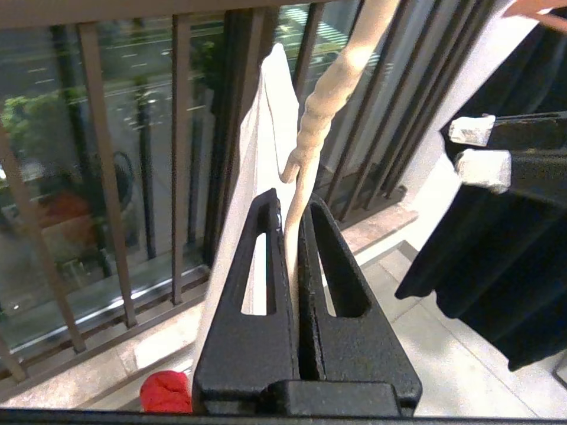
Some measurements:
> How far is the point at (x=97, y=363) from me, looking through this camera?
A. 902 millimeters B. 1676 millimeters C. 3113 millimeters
A. 902 millimeters
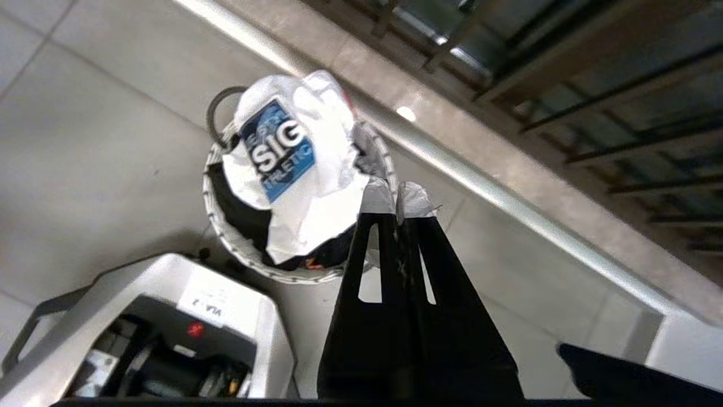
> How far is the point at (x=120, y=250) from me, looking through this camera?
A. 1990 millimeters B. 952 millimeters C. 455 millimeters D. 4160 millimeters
B. 952 millimeters
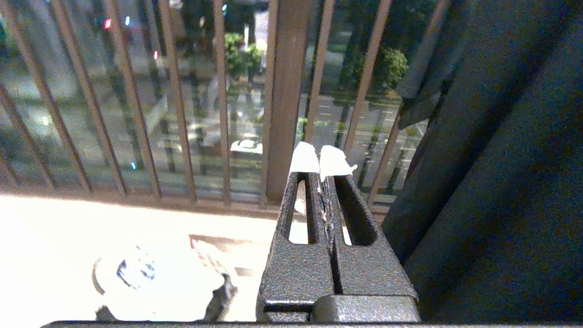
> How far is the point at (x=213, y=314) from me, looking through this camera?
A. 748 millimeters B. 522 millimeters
A. 748 millimeters
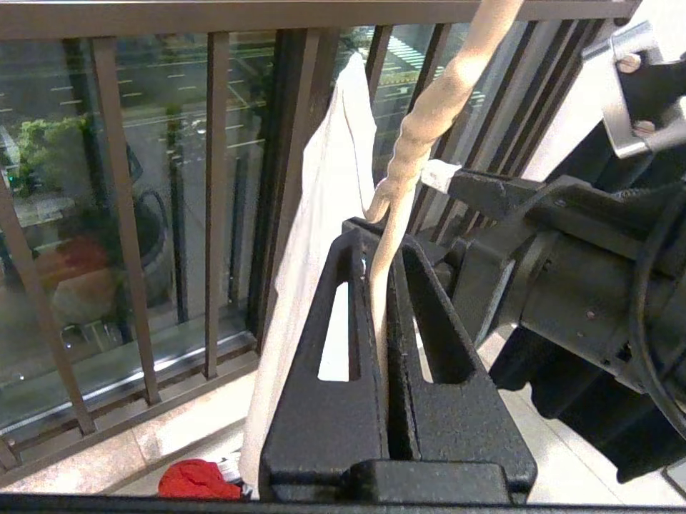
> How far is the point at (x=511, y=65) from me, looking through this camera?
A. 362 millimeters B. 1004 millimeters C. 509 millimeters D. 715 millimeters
B. 1004 millimeters
